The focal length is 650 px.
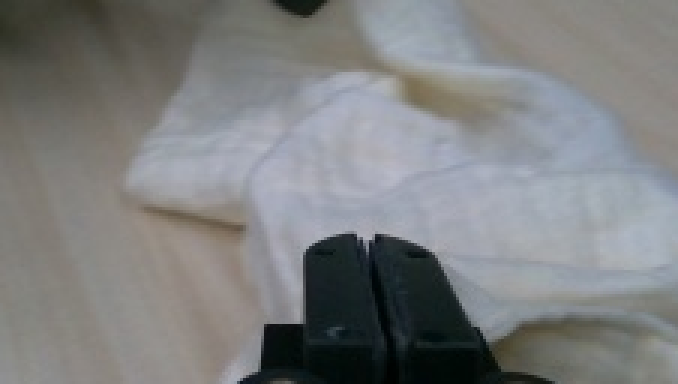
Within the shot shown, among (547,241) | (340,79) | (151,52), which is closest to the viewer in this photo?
(547,241)

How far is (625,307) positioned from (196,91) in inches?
5.96

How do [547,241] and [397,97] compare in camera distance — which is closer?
[547,241]

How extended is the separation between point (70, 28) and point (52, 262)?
12.4 cm

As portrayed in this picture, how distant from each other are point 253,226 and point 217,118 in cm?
5.2

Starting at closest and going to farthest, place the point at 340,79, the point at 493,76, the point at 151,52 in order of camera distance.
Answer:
the point at 493,76 → the point at 340,79 → the point at 151,52

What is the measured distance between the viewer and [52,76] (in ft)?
0.82

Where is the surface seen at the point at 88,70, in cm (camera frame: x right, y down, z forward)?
(-9.8, -4.7, 25.2)

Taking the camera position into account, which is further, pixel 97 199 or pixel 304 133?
pixel 97 199

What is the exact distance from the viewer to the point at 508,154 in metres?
0.17

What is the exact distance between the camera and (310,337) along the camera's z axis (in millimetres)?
75

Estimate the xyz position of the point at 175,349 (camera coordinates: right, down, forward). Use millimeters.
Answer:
(-44, 42, 170)

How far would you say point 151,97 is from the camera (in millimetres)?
241

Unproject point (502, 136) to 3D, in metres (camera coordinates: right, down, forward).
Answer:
(0.043, -0.014, 0.177)

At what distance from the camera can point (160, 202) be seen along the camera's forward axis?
20.0 centimetres

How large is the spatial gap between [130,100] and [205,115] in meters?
0.04

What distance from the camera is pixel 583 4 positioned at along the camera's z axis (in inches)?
11.21

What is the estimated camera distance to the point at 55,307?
0.18 m

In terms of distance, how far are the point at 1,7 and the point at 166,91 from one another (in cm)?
10.2

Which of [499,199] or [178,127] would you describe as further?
[178,127]

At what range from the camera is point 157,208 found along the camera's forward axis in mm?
203

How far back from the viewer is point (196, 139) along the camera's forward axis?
0.20m

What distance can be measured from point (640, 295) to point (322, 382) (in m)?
0.07
